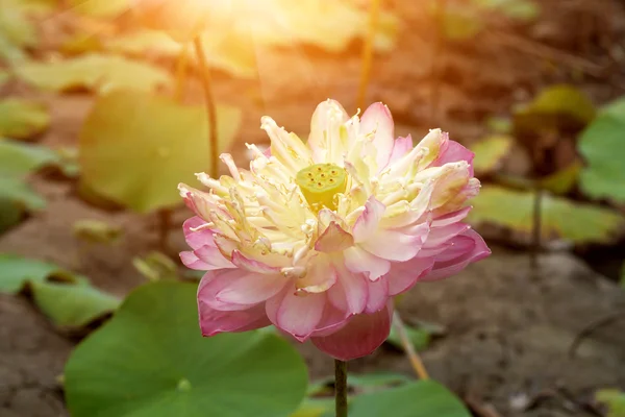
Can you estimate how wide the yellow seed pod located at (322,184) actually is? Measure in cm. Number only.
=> 2.8
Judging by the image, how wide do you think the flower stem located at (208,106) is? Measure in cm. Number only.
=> 0.8
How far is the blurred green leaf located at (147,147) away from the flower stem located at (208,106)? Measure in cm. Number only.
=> 16.7
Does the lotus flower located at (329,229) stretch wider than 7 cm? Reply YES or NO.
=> YES
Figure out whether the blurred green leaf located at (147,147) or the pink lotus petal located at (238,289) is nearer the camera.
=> pink lotus petal
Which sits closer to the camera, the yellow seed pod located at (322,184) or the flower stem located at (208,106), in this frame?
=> yellow seed pod
